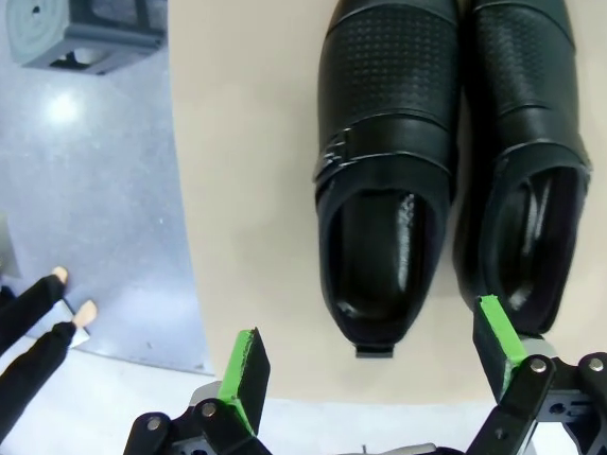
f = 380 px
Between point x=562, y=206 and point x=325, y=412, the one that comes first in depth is point x=562, y=206.
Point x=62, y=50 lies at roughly 0.81 m from the camera.
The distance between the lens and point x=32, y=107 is 1.28 m.
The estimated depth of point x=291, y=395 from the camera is 0.36 m.
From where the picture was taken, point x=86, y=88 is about 1.22 m away.
